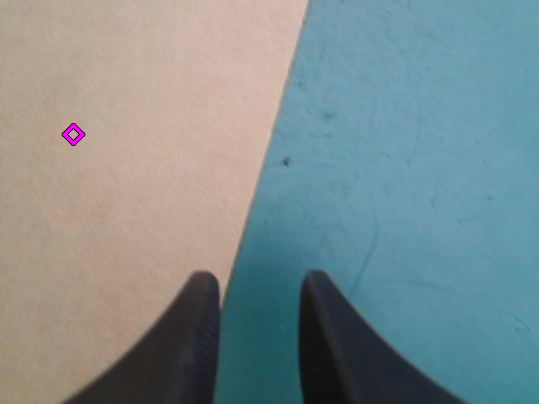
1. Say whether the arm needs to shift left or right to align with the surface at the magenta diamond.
Left.
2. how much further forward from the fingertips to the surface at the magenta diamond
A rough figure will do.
6 in.
